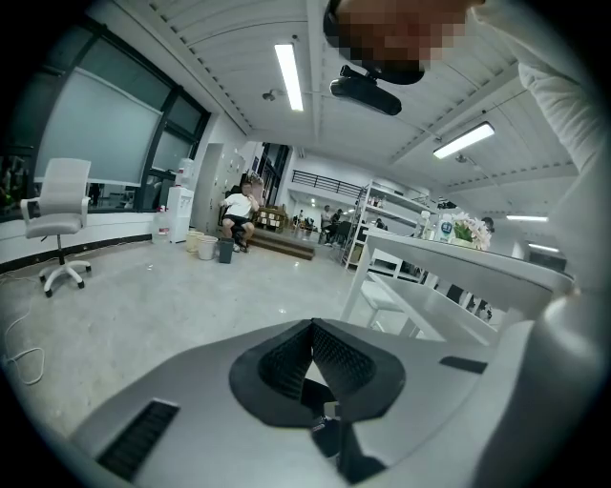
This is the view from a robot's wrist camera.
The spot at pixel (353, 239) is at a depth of 9.8 ft.
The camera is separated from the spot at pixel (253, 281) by 4.8 ft.
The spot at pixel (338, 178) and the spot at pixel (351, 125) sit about 9.4 ft from each other.
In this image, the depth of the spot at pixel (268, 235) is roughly 10.9 ft.
